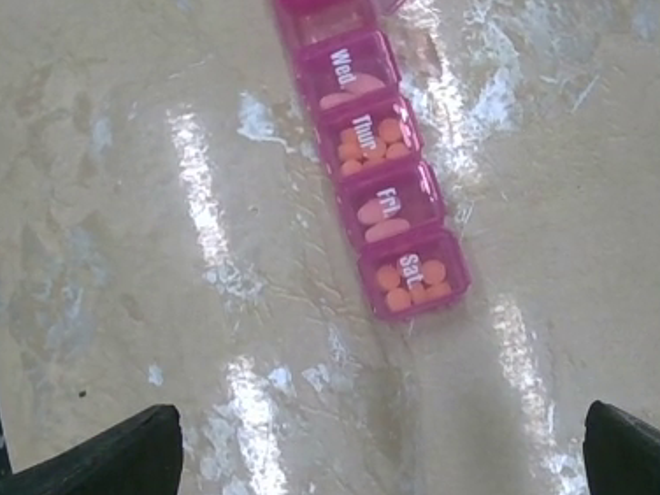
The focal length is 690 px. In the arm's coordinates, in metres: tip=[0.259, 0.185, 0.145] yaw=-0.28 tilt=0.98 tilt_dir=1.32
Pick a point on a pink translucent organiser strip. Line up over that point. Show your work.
Pink translucent organiser strip: at (329, 2)
Spot straight below the gripper: (401, 414)
Gap right in the image ≈ -0.029 m
Gap up in the image ≈ 0.174 m
Image right, in the arm's axes = (cos(yaw), sin(yaw)) = (cos(-0.28), sin(-0.28)) = (0.961, -0.276)
Image up, in the arm's axes = (-sin(yaw), cos(yaw)) = (0.276, 0.961)
Move = gap right × image right + gap up × image up = -0.029 × (0.961, -0.276) + 0.174 × (0.276, 0.961) = (0.020, 0.175) m
New position = tip + move = (0.259, 0.185) + (0.020, 0.175) = (0.279, 0.360) m
Length of the move = √(0.020² + 0.175²) = 0.176 m
Lined up to begin with (within 0.02 m)? 0.176 ≥ 0.02, so no
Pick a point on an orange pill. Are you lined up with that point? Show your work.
Orange pill: at (399, 301)
Spot straight below the gripper: (401, 414)
Gap right in the image ≈ 0.000 m
Gap up in the image ≈ 0.045 m
Image right, in the arm's axes = (cos(yaw), sin(yaw)) = (cos(-0.28), sin(-0.28)) = (0.961, -0.276)
Image up, in the arm's axes = (-sin(yaw), cos(yaw)) = (0.276, 0.961)
Move = gap right × image right + gap up × image up = 0.000 × (0.961, -0.276) + 0.045 × (0.276, 0.961) = (0.012, 0.043) m
New position = tip + move = (0.259, 0.185) + (0.012, 0.043) = (0.271, 0.228) m
Length of the move = √(0.012² + 0.043²) = 0.045 m
Lined up (within 0.02 m)? 0.045 ≥ 0.02, so no
